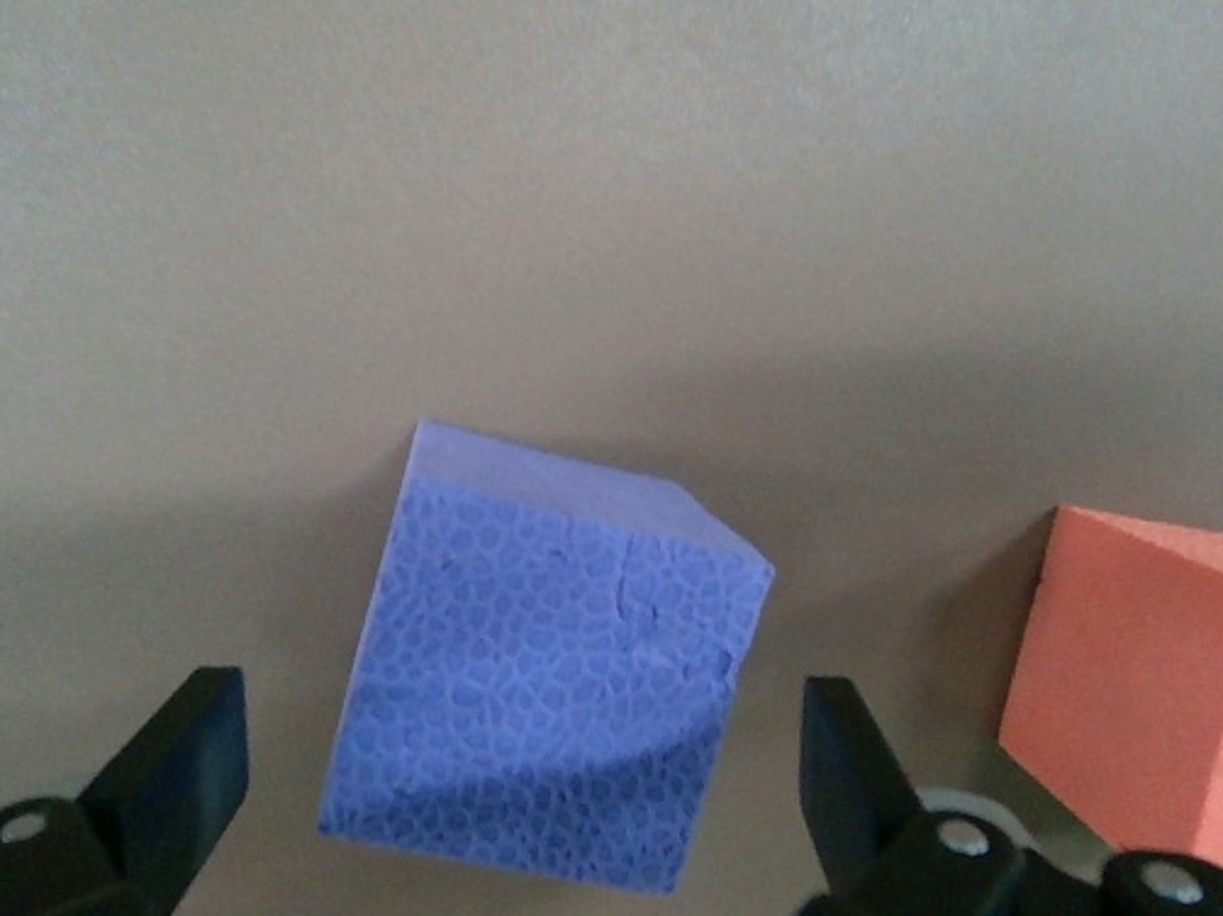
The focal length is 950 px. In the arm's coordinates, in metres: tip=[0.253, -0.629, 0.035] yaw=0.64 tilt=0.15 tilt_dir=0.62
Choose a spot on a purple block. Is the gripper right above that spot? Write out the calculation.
Purple block: at (542, 651)
Going straight down, the gripper lands at: (525, 723)
Offset right in the image ≈ 0.002 m
Offset up in the image ≈ 0.020 m
Image right, in the arm's axes = (cos(yaw), sin(yaw)) = (cos(0.64), sin(0.64)) = (0.802, 0.597)
Image up, in the arm's axes = (-sin(yaw), cos(yaw)) = (-0.597, 0.802)
Move = offset right * image right + offset up * image up = 0.002 * (0.802, 0.597) + 0.020 * (-0.597, 0.802) = (-0.010, 0.017) m
Target = tip + move = (0.253, -0.629) + (-0.010, 0.017) = (0.243, -0.612) m
Length of the move = sqrt((-0.010)^2 + 0.017^2) = 0.01972 m
Lined up (within 0.02 m)? 0.01972 < 0.02, so yes
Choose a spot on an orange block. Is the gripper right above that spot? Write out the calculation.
Orange block: at (1175, 707)
Going straight down, the gripper lands at: (525, 723)
Offset right in the image ≈ 0.124 m
Offset up in the image ≈ -0.006 m
Image right, in the arm's axes = (cos(yaw), sin(yaw)) = (cos(0.64), sin(0.64)) = (0.802, 0.597)
Image up, in the arm's axes = (-sin(yaw), cos(yaw)) = (-0.597, 0.802)
Move = offset right * image right + offset up * image up = 0.124 * (0.802, 0.597) + (-0.006) * (-0.597, 0.802) = (0.103, 0.069) m
Target = tip + move = (0.253, -0.629) + (0.103, 0.069) = (0.356, -0.560) m
Length of the move = sqrt(0.103^2 + 0.069^2) = 0.124 m
Lined up (within 0.02 m)? 0.124 >= 0.02, so no
